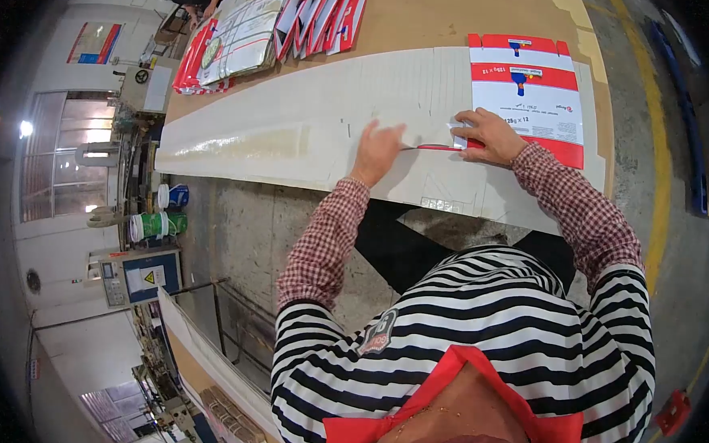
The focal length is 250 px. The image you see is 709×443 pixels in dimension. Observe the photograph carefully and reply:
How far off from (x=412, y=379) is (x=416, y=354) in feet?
0.082

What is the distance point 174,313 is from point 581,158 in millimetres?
2171

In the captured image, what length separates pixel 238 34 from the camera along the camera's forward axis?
27.47 inches

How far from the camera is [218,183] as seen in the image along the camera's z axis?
91.16 inches

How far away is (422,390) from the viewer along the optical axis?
0.166 meters

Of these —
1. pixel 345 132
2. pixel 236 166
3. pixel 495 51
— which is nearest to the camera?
pixel 495 51

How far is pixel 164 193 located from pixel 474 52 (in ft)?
11.917

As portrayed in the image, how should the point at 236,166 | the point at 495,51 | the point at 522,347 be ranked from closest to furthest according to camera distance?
the point at 522,347 < the point at 495,51 < the point at 236,166

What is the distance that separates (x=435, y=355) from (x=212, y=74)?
1220 mm

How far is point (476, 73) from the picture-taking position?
0.404 meters

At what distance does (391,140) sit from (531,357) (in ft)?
1.315

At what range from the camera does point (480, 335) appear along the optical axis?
7.33 inches

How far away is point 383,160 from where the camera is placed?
1.488 feet

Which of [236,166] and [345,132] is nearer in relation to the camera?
[345,132]

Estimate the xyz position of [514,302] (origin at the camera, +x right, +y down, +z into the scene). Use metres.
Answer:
(0.154, 0.076, 0.193)

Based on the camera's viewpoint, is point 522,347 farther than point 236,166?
No

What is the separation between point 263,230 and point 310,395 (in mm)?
1885

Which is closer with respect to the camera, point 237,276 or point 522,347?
point 522,347

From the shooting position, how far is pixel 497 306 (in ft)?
0.657

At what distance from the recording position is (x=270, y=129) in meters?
0.737

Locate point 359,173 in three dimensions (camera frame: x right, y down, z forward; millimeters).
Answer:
(9, -92, 469)

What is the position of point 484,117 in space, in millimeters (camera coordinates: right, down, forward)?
(230, -188, 369)

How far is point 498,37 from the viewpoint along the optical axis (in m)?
0.358
